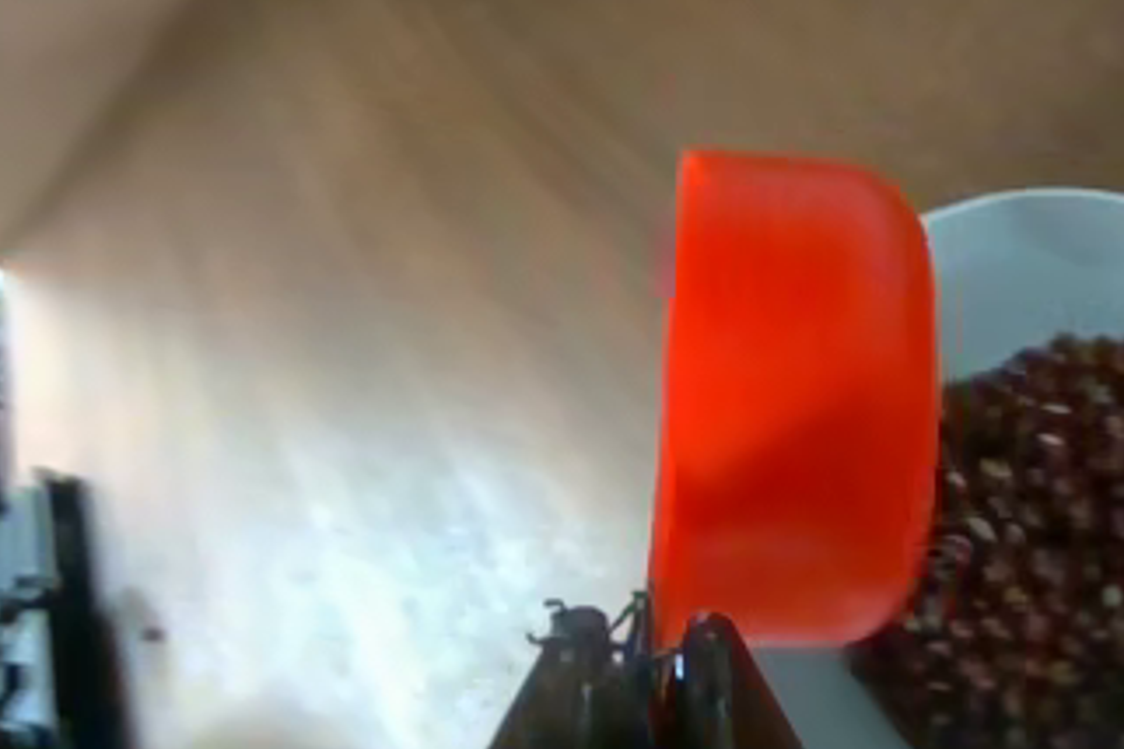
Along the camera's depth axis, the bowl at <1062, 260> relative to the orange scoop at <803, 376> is farther.
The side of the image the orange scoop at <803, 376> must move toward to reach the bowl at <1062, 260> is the right.
